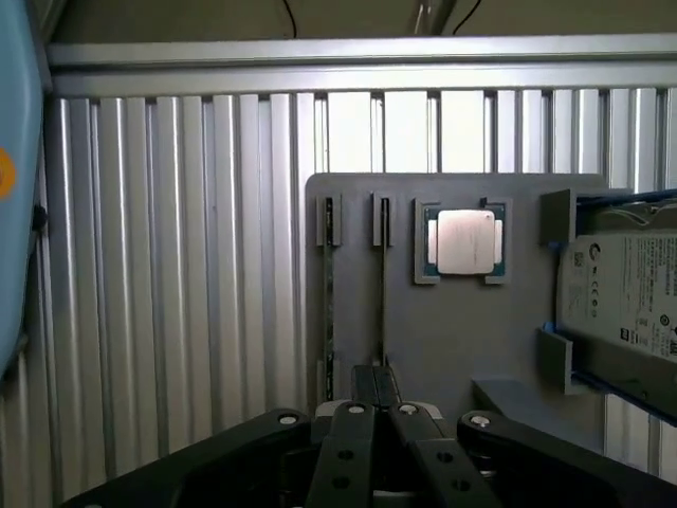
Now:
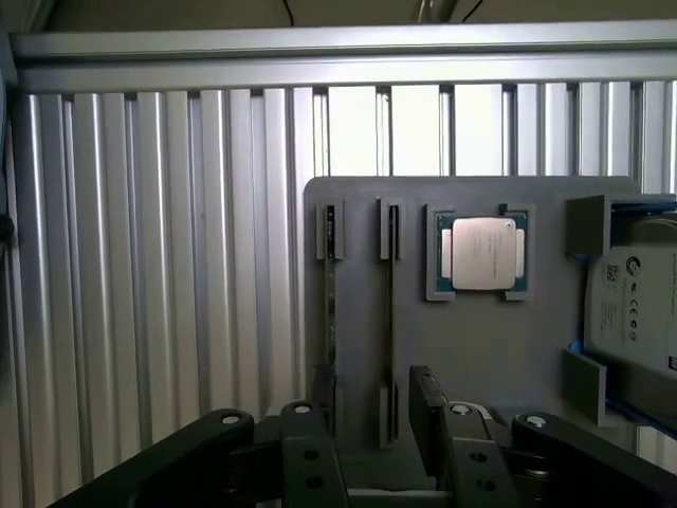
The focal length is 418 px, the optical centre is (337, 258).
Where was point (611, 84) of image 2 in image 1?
[582, 91]
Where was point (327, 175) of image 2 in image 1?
[326, 171]
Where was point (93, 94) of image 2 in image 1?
[117, 99]
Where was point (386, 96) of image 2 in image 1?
[380, 101]
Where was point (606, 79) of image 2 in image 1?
[577, 87]
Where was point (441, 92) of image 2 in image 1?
[429, 98]
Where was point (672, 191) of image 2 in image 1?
[635, 185]
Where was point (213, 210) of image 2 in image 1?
[224, 202]
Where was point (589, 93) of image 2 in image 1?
[562, 99]
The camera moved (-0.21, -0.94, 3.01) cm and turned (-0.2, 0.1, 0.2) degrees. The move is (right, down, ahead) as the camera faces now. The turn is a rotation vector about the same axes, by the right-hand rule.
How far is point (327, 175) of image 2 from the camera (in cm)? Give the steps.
Match in image 1: (326, 171)
Lens distortion: small
With the camera's turn undone = (326, 171) rotated by (0.2, -0.1, -0.2) degrees = (325, 170)
Shift in y = 170 - 175 = -5 px, too small to triangulate
Estimated depth: about 26.5 cm
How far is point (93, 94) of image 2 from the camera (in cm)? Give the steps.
Match in image 1: (117, 99)
Lens distortion: small
With the camera's turn undone = (117, 99) rotated by (0.2, -0.1, -0.2) degrees = (115, 98)
Shift in x = 115 - 93 = 22 px
Pixels from centre = 115 - 337 = -222 px
Depth = (focal length * move right - pixels from centre * move ahead) / shift = (418 * (-0.21) - (-222) * 3.01) / 22 = (-87.78 - (-668.22)) / 22 = 580.44 / 22 = 26.4 cm
